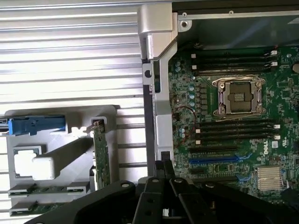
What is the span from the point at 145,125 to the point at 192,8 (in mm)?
215

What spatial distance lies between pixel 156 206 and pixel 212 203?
35 mm

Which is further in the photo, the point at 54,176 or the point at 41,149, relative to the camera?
the point at 41,149

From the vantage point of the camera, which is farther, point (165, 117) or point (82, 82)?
point (82, 82)

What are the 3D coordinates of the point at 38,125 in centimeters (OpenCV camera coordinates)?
(-14.8, 1.5, 24.2)

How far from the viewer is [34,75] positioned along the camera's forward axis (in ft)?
1.19

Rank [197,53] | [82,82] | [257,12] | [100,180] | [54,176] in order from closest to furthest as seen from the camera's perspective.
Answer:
1. [257,12]
2. [54,176]
3. [100,180]
4. [197,53]
5. [82,82]

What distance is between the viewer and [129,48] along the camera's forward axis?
0.36 m

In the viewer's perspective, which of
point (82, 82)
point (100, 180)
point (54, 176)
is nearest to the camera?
point (54, 176)

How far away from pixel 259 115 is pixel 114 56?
0.988ft

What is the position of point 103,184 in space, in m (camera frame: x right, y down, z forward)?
(-0.078, 0.122, 0.314)

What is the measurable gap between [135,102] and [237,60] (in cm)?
20.8

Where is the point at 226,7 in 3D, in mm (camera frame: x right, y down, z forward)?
(82, -114, 194)

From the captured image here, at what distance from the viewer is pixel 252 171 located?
0.35 meters

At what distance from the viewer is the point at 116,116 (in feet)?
1.20

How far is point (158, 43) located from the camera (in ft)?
0.65

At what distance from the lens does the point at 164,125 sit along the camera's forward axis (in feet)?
0.65

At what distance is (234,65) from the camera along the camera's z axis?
343 millimetres

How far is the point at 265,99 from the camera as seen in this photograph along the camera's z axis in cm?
34.8

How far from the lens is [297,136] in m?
0.35

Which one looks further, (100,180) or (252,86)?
(252,86)

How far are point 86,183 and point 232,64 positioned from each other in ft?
1.18

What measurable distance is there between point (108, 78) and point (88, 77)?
3.8 cm
